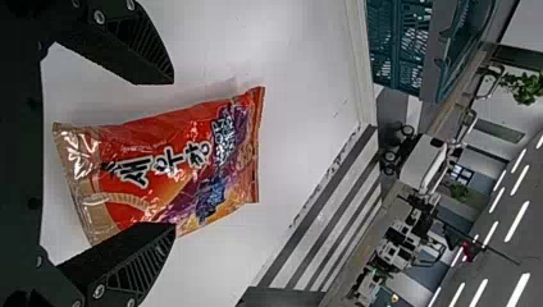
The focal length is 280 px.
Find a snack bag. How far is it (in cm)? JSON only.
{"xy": [163, 169], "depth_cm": 24.2}
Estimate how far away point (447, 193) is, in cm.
1326.2
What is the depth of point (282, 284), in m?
3.349
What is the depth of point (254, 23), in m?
0.321
